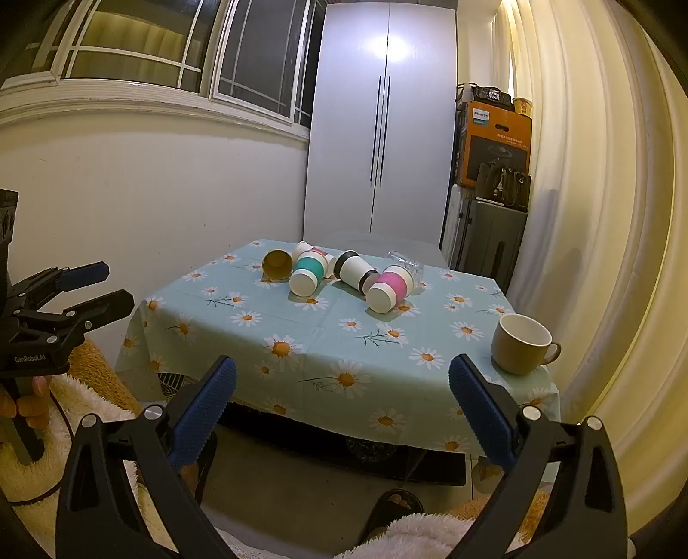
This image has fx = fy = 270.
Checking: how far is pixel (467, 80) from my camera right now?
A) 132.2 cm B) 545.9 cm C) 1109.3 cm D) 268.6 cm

A)

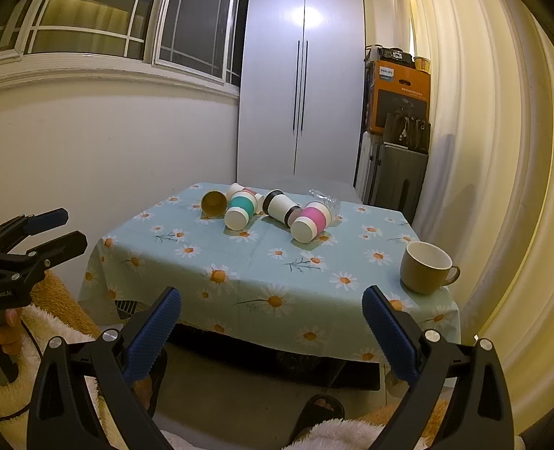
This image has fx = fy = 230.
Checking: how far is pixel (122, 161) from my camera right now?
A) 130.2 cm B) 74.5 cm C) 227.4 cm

B)

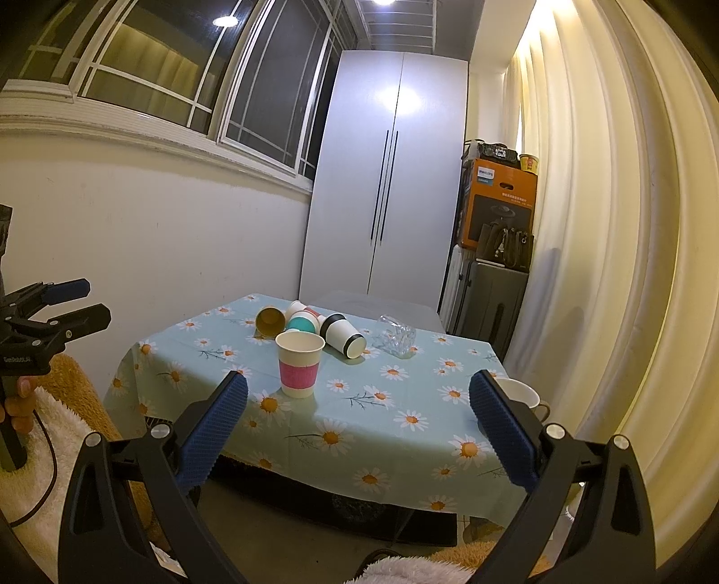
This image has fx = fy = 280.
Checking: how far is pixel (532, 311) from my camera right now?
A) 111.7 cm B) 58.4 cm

A)

